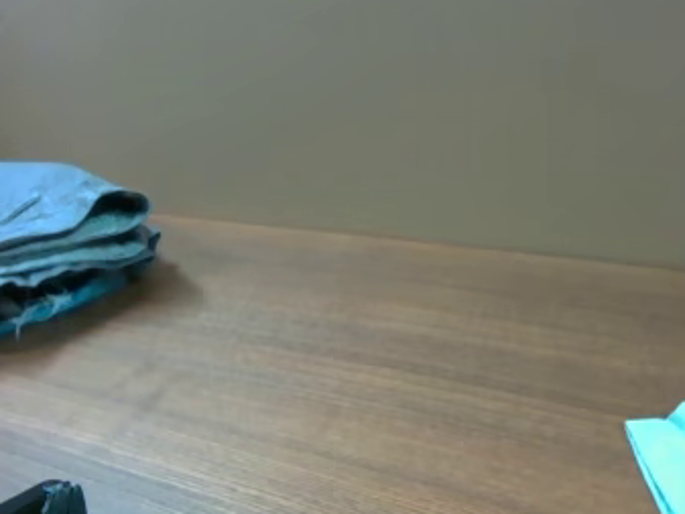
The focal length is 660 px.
Input: What is the distance between the camera and pixel (82,82)? A rough figure will do.
Output: 0.83 metres
Input: Tell me if pixel (281,309) is beyond 1 metre from the camera.
Output: No
Input: what is distance between pixel (307,328) and pixel (145,322)
A rough figure will do.
Output: 0.15 metres
Input: How far do you reckon pixel (338,263) is from pixel (92,41)? A rough figure will do.
Output: 0.40 metres
Input: At what distance from the camera does pixel (145,322) appear? A rough figure will do.
Output: 0.58 metres
